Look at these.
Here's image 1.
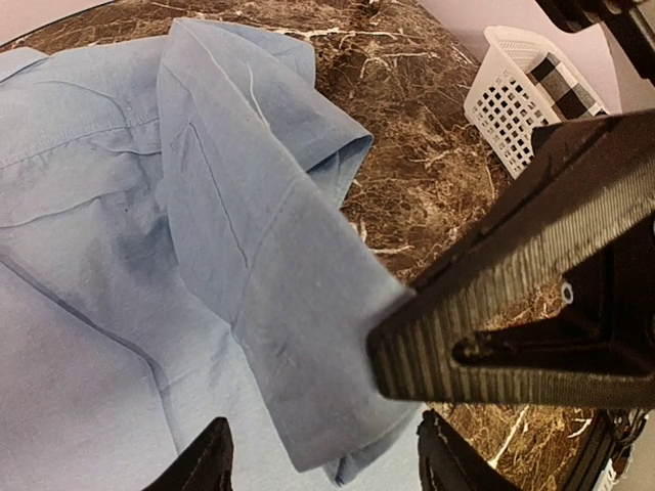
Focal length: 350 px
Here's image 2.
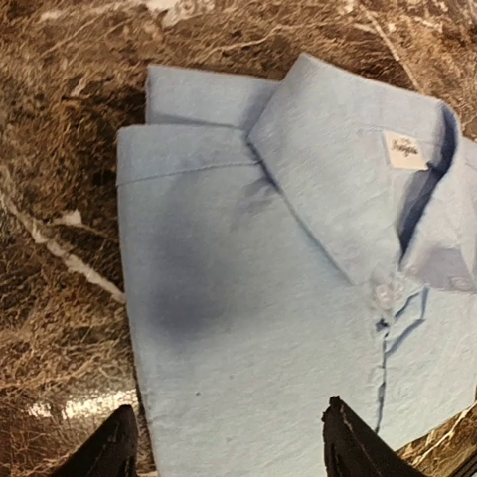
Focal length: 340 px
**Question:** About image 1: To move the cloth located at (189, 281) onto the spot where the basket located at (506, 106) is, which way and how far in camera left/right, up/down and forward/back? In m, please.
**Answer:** 0.274 meters to the right, 0.168 meters up, 0.115 meters forward

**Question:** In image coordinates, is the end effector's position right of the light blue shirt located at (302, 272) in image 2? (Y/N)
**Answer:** N

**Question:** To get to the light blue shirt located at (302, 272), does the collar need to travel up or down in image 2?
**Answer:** down

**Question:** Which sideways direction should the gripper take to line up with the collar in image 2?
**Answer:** right

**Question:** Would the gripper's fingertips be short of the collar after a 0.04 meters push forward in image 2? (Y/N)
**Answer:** Y

